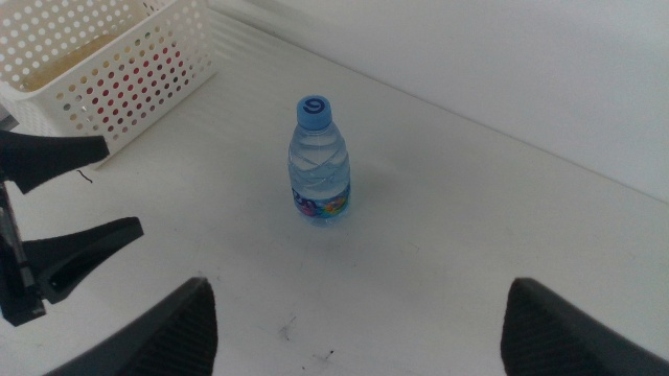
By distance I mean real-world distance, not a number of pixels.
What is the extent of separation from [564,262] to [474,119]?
0.732 feet

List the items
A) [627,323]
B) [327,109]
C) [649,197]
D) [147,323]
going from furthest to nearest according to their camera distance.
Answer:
[649,197] > [627,323] > [327,109] > [147,323]

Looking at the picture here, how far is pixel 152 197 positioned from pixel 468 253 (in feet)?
1.222

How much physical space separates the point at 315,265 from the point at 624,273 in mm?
328

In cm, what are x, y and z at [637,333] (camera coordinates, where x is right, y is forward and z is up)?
(30.2, 46.2, -14.0)

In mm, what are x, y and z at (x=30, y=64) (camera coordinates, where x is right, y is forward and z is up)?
(-394, 628, 168)

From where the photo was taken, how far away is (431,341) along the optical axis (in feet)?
1.510

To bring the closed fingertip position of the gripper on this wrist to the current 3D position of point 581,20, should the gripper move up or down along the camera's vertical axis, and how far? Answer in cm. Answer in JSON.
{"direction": "up", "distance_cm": 19.9}

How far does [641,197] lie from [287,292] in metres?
0.428

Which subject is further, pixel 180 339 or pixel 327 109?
pixel 327 109

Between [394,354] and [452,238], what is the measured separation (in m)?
0.149

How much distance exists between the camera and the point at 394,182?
1.898ft

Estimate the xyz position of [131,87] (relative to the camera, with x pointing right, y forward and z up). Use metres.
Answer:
(-0.233, 0.563, 0.123)

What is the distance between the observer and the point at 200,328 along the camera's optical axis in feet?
0.350

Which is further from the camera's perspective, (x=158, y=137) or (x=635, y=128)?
(x=158, y=137)

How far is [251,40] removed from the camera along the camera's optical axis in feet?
2.473

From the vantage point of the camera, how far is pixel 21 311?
27.6 cm

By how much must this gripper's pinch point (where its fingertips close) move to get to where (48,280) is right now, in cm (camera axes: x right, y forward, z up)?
(-17.5, 16.6, -2.2)

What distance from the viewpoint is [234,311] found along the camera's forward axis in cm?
48.0

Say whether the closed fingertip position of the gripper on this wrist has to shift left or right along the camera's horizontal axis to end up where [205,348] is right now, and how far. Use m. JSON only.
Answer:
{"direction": "left", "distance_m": 0.036}

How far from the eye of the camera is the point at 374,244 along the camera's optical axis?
526 millimetres

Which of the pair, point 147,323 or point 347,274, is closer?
point 147,323

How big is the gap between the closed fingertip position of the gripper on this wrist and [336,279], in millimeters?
387

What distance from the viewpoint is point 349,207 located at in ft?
1.828

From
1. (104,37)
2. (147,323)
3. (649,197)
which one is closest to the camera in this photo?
(147,323)

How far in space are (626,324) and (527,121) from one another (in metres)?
0.254

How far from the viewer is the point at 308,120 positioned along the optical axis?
0.417m
